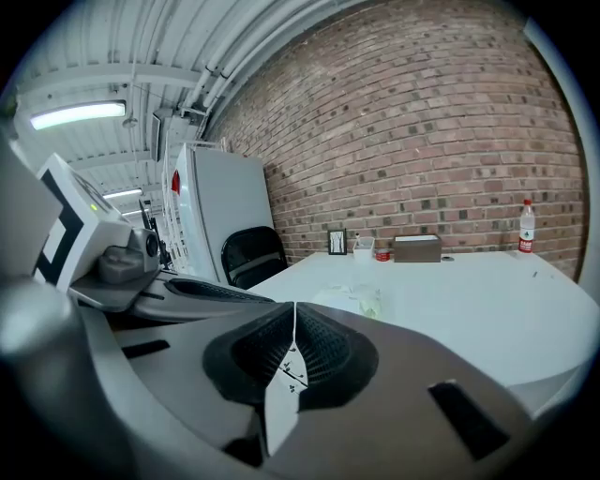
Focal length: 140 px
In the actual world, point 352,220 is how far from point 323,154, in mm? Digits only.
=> 418
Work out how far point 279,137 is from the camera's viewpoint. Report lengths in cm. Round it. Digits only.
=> 90
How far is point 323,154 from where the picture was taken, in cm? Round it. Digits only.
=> 75
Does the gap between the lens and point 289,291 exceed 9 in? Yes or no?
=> Yes
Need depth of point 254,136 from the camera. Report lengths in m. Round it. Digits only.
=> 1.05
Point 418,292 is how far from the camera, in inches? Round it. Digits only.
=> 13
